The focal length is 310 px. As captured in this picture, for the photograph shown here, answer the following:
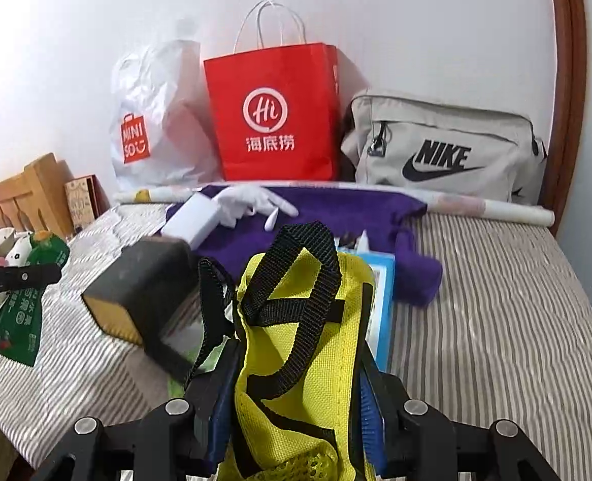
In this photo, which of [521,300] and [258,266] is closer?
[258,266]

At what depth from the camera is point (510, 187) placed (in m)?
0.45

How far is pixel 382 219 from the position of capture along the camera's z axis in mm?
430

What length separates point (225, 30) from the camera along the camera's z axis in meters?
0.55

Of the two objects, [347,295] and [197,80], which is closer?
[347,295]

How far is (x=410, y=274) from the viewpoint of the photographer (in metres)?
0.30

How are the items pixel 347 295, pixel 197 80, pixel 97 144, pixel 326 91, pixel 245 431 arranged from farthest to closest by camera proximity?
pixel 97 144, pixel 197 80, pixel 326 91, pixel 347 295, pixel 245 431

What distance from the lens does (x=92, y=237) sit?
0.53 metres

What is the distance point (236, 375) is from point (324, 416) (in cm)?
3.2

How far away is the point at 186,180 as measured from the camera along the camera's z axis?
0.60 meters

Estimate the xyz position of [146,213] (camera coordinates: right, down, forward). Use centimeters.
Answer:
(-29.9, -5.8, 57.7)

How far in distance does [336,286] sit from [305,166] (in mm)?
495

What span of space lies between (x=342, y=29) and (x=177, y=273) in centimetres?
53.4

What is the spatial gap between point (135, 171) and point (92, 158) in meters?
0.40

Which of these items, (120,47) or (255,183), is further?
(120,47)

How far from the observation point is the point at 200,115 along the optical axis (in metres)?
0.60

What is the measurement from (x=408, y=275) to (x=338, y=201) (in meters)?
0.22

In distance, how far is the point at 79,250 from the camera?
489 millimetres

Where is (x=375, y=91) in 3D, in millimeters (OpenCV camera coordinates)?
(135, -257, 482)

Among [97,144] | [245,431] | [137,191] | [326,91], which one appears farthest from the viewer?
[97,144]

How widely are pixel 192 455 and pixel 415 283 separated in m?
0.28

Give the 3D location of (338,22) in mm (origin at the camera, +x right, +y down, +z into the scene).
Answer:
(82, -430, 501)

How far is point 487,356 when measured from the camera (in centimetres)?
23.9
